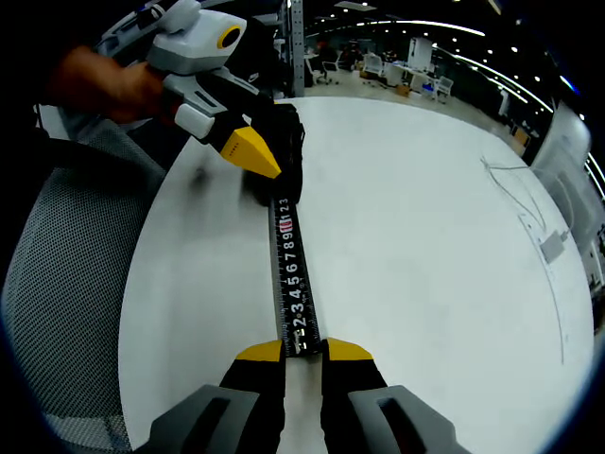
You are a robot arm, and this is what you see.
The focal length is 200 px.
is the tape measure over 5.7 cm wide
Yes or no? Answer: No
